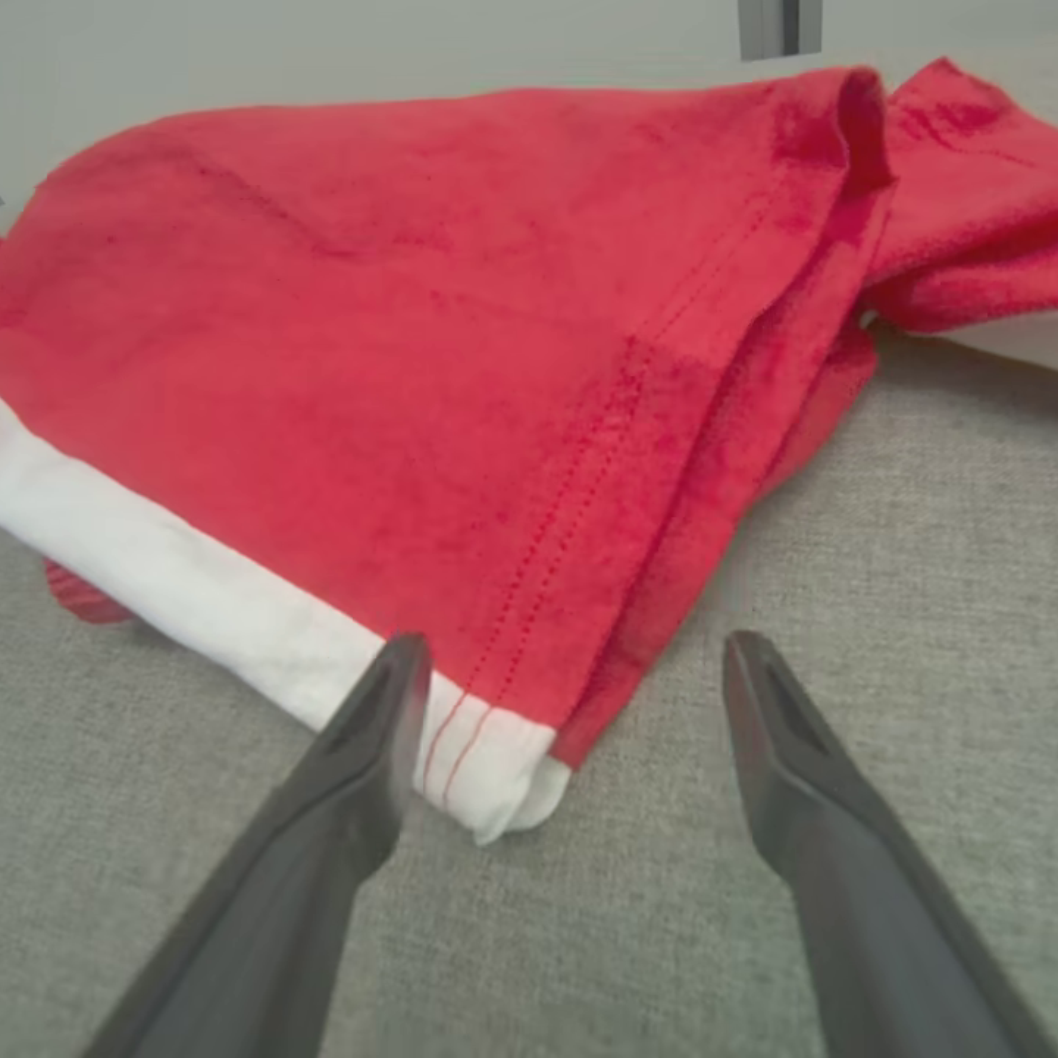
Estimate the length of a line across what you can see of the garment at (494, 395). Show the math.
Physical size ≈ 24.2 cm
Opposite edges: (70, 607), (1041, 123)
Size in pixels = √((1041 - 70)² + (607 - 123)²) = 1085 px
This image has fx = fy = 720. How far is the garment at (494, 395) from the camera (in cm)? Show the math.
Depth = focal length · physical size / size in pixels = 720 · 24.2 / 1085 = 16.1 cm
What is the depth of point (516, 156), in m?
0.166
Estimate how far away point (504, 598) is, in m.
0.123
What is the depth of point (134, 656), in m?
0.157
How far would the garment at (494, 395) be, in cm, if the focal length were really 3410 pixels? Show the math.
Depth = focal length · physical size / size in pixels = 3410 · 24.2 / 1085 = 76.1 cm
